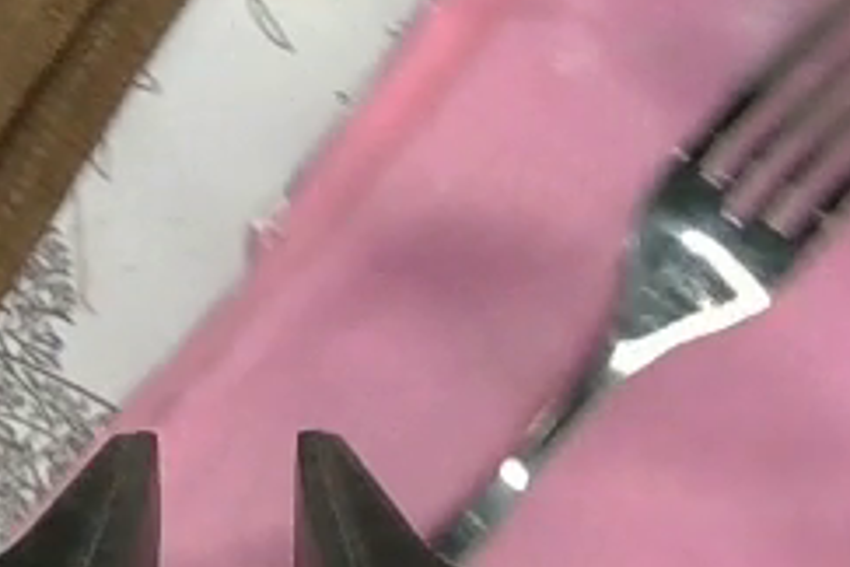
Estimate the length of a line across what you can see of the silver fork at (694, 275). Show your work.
Real size ~ 2.0 cm
Edges: (639, 224), (744, 321)
Size in the image = sqrt((744 - 639)**2 + (321 - 224)**2) = 143 px
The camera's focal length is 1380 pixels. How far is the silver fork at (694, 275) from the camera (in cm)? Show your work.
Distance = focal length * real size / size in the image = 1380 * 2.0 / 143 = 19.3 cm
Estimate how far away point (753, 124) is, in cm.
18.6
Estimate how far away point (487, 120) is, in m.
0.195
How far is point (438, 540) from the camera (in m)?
0.217
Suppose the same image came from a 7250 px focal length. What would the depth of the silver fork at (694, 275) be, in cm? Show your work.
Distance = focal length * real size / size in the image = 7250 * 2.0 / 143 = 101.4 cm
